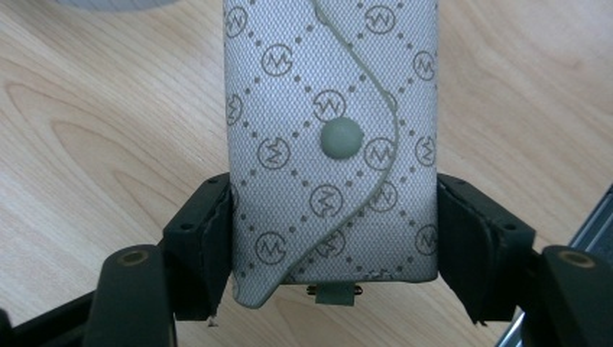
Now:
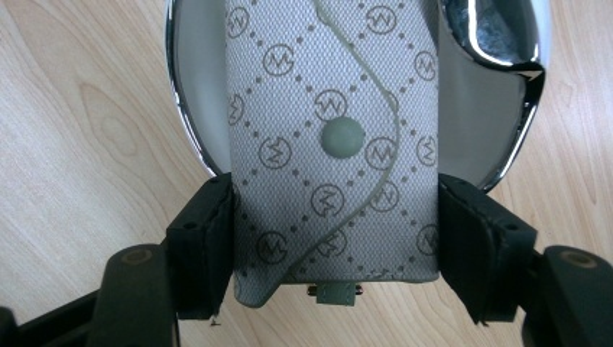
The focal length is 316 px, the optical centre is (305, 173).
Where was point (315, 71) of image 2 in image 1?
moved
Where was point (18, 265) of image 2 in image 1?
out of view
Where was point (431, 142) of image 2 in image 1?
moved
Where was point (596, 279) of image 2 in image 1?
on the gripper
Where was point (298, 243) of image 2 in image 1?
moved
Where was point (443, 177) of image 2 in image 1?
on the gripper
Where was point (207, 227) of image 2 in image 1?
on the gripper
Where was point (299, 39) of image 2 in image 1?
moved
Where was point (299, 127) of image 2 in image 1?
moved
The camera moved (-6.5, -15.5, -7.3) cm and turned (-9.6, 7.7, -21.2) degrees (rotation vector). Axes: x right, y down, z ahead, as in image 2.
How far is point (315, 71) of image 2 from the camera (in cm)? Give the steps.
Same point in image 1: it moved, so can't triangulate
Depth by eye: about 8.0 cm
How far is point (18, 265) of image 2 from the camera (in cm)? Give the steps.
Same point in image 1: out of view, so can't triangulate
Depth by eye: about 18.0 cm
